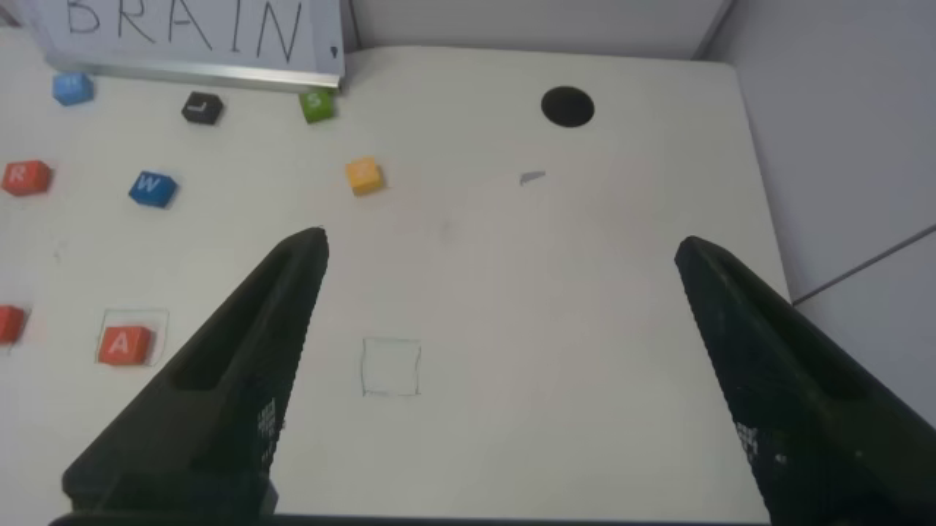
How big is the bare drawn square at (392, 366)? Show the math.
Real size: about 5.0 cm
Endpoints: (360, 366), (419, 366)
Size in the image = 419 - 360 = 59 px
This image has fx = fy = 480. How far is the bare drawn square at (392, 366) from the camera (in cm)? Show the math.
Depth = focal length * real size / size in the image = 480 * 5.0 / 59 = 40.7 cm
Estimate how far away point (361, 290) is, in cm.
43.2
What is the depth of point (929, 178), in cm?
32.9
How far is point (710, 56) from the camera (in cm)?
58.6
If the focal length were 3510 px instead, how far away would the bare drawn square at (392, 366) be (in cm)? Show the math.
Depth = focal length * real size / size in the image = 3510 * 5.0 / 59 = 297.5 cm
